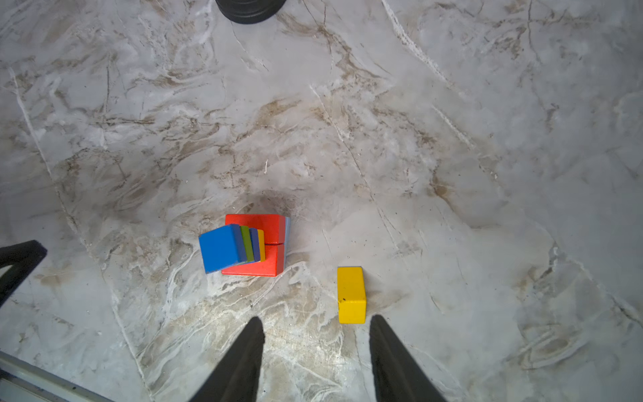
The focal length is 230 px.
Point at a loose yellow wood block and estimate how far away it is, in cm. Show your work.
Pixel: (351, 294)
Edge pixels: (337, 296), (365, 295)
Apparent size = √((365 - 337)² + (296 - 295)²) = 28 px
Physical size ≈ 2.9 cm
Depth = focal length · physical size / apparent size = 230 · 2.9 / 28 = 23.8 cm
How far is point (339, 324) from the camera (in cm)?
25.9
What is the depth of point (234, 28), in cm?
32.9
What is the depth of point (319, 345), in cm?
25.8
